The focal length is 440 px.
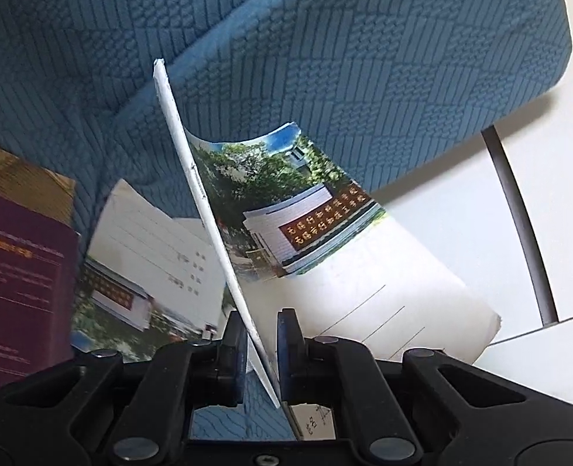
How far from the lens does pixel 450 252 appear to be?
0.65 meters

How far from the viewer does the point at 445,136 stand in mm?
574

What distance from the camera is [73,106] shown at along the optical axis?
16.52 inches

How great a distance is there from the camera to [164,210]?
0.50 meters

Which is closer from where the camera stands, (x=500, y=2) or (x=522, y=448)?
(x=522, y=448)

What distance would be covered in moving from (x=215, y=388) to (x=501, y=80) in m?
0.55

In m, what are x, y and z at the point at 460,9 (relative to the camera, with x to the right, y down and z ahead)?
(0.190, -0.236, 0.400)

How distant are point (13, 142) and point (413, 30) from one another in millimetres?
421

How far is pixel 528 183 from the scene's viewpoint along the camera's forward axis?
1.952 feet

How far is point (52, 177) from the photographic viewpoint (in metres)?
0.37

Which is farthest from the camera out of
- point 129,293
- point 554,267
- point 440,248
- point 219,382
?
point 440,248

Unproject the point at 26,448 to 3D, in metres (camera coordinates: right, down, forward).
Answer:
(-0.040, 0.034, 0.054)

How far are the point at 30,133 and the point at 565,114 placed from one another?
728mm

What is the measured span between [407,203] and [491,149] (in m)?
0.17

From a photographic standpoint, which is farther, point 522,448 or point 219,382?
point 219,382

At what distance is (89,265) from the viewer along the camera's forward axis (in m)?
0.39

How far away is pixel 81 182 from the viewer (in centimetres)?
40.5
